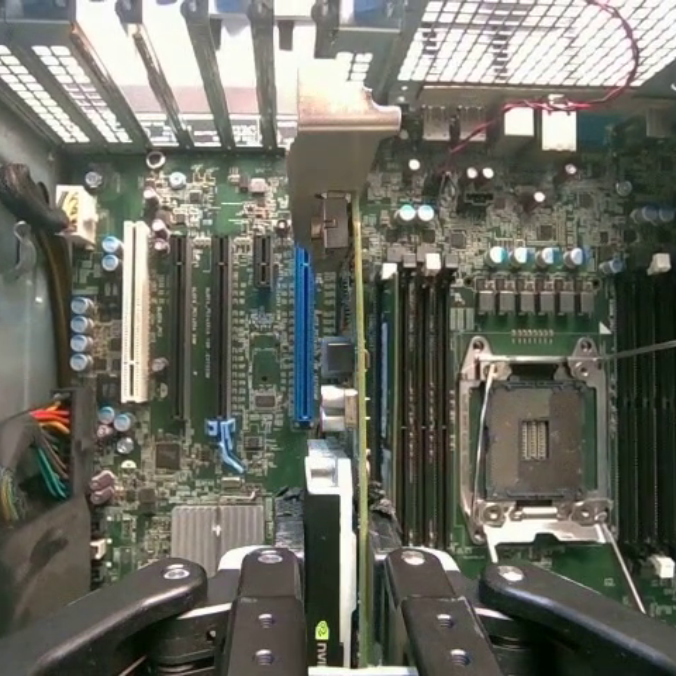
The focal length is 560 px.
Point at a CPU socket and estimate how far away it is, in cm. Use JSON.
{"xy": [538, 442], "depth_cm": 27.7}
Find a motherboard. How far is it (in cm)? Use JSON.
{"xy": [237, 351], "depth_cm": 27.5}
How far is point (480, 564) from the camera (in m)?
0.274
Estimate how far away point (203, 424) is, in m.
0.273
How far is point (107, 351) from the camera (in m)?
0.273
